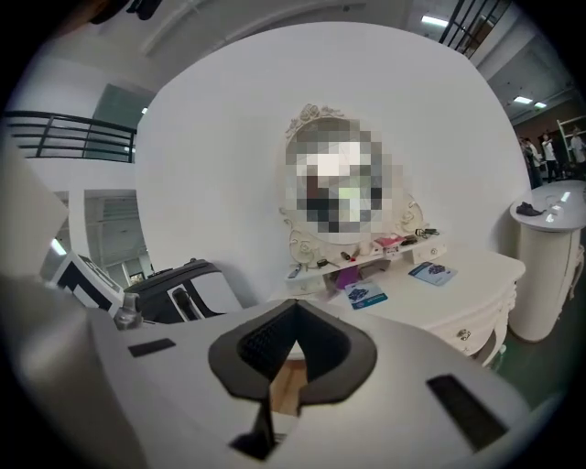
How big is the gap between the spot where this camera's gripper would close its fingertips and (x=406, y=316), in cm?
36.5

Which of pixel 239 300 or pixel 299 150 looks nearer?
pixel 299 150

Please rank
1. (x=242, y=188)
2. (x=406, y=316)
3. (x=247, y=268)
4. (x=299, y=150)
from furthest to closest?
(x=247, y=268)
(x=242, y=188)
(x=299, y=150)
(x=406, y=316)

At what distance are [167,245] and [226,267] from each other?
62.8cm

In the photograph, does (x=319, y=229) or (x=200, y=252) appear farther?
(x=200, y=252)

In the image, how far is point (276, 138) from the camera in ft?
2.02

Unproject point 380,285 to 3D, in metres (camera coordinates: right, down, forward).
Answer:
(0.303, 0.184, 0.436)

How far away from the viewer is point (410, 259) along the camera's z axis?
469mm

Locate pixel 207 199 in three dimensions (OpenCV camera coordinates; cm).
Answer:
(-53.9, -21.2, 75.0)

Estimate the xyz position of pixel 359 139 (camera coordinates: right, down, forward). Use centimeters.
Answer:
(29.8, -44.2, 54.4)

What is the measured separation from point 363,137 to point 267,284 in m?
0.90

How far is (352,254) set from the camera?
0.59m

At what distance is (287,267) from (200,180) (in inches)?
29.63

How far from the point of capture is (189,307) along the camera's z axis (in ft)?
1.34

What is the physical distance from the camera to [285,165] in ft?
2.08

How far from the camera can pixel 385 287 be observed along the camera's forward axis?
0.42m

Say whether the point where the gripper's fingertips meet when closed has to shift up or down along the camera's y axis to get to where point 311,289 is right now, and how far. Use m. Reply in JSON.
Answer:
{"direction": "down", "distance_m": 0.180}

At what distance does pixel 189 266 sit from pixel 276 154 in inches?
26.62

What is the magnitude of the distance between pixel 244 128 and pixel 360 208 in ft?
2.45

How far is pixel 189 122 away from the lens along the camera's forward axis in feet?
2.29

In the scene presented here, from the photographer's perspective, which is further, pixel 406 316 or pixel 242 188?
pixel 242 188

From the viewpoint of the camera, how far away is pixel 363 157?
1.829ft

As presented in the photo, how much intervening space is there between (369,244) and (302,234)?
0.30 metres

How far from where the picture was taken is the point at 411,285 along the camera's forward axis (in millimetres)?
358

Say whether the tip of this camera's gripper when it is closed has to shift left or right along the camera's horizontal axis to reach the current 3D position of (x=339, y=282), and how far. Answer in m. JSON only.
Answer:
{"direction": "right", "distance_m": 0.182}

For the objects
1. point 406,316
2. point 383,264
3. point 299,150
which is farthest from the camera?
point 299,150

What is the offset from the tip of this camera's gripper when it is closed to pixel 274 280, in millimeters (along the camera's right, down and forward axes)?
(-114, 209, 641)
